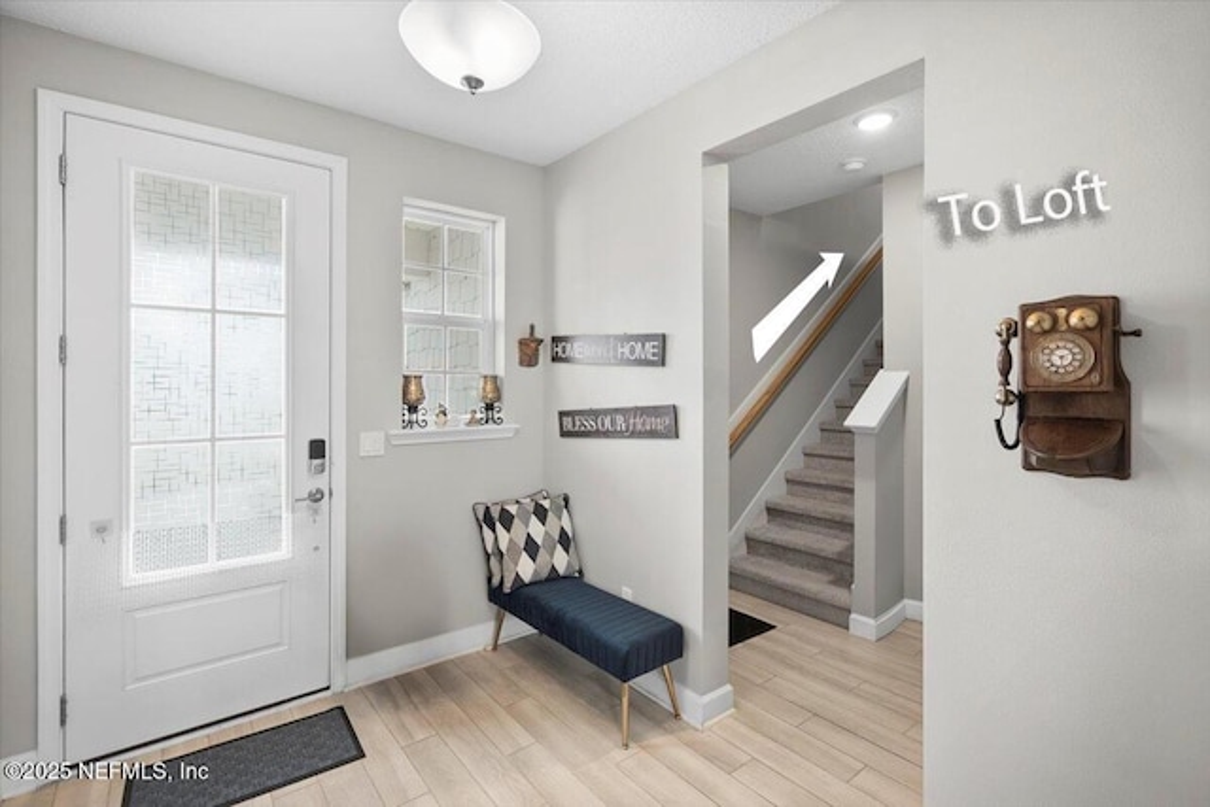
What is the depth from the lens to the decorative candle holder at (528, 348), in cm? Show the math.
Edge pixels: (533, 323), (524, 367)
Actual size across the line of sight ≈ 25.0 cm
Size in pixels = √((533 − 524)² + (367 − 323)²) = 45 px
Focal length ≈ 570 px
Distance from the camera = focal length × actual size / size in pixels = 570 × 25.0 / 45 = 316.7 cm
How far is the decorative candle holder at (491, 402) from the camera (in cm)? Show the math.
Edge pixels: (490, 374), (492, 424)
Actual size across the line of sight ≈ 27.3 cm
Size in pixels = √((492 − 490)² + (424 − 374)²) = 50 px
Distance from the camera = focal length × actual size / size in pixels = 570 × 27.3 / 50 = 311.2 cm
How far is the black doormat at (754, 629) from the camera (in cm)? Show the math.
Edge pixels: (728, 627), (775, 627)
Actual size across the line of sight ≈ 27.0 cm
Size in pixels = 775 − 728 = 47 px
Distance from the camera = focal length × actual size / size in pixels = 570 × 27.0 / 47 = 327.4 cm
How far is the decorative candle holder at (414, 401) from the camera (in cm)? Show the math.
Edge pixels: (411, 373), (415, 428)
Actual size across the line of sight ≈ 27.3 cm
Size in pixels = √((415 − 411)² + (428 − 373)²) = 55 px
Distance from the camera = focal length × actual size / size in pixels = 570 × 27.3 / 55 = 282.9 cm
